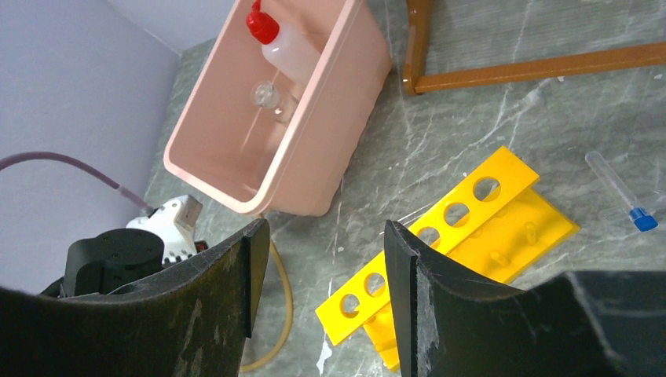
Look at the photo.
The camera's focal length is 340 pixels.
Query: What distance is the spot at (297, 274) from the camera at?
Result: 0.466 m
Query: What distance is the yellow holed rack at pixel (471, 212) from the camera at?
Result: 0.279 m
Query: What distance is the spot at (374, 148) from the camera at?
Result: 0.456 m
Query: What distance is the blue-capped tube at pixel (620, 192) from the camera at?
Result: 0.292 m
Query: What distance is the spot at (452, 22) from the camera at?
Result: 0.444 m
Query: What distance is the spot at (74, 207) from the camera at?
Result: 0.643 m
